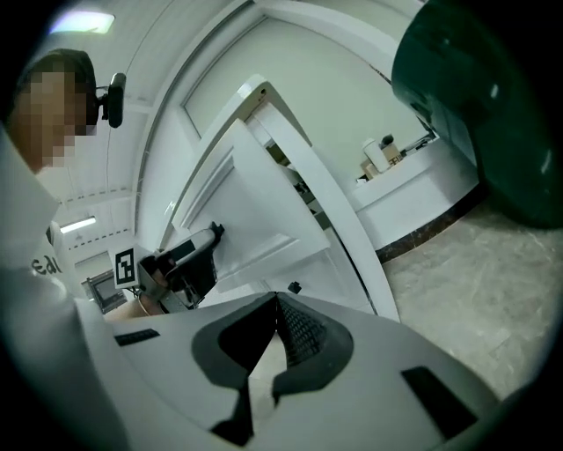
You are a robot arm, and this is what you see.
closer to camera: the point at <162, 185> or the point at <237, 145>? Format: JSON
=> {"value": "point at <237, 145>"}
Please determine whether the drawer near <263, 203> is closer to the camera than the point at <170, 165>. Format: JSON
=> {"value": true}
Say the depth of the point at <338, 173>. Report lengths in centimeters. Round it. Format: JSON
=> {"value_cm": 81}
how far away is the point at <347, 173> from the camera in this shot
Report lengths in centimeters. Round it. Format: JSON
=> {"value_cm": 78}
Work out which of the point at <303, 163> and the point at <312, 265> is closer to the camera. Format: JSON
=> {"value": "point at <303, 163>"}
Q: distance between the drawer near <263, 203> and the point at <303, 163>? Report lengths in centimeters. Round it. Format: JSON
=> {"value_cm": 14}
